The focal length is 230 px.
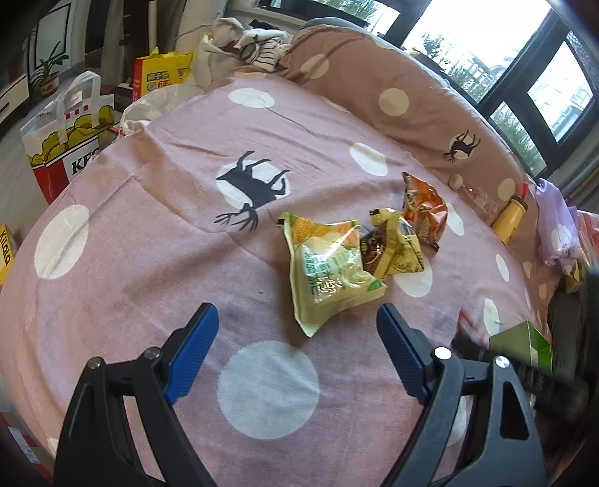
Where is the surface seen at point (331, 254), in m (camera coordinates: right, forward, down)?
(0.024, 0.176, 0.007)

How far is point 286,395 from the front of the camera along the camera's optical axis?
13.2 centimetres

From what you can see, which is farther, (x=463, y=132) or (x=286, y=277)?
(x=463, y=132)

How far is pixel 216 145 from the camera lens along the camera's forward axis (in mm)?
219

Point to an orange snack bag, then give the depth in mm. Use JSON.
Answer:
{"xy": [425, 212], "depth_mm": 244}

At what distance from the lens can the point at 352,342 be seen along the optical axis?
0.566ft

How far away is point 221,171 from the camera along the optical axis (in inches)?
8.00

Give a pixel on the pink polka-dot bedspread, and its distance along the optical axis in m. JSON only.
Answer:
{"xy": [150, 232], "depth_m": 0.146}

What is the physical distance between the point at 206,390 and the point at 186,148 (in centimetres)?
21.7

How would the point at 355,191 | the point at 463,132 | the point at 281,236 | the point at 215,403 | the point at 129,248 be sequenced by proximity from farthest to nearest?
the point at 463,132
the point at 355,191
the point at 281,236
the point at 129,248
the point at 215,403

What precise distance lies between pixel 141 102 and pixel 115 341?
517 mm

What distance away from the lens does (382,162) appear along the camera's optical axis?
1.107 ft

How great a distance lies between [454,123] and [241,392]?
630 millimetres

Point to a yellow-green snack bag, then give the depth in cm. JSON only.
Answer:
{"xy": [328, 272], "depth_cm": 16.7}

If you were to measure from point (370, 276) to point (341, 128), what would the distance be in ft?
0.92

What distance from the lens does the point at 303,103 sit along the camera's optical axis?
348 mm

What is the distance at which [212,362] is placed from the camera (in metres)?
0.13

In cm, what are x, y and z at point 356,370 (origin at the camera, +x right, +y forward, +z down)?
(4.5, 16.0, 10.0)

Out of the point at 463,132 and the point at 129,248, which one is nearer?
the point at 129,248

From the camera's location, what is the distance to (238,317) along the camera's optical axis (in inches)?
5.86
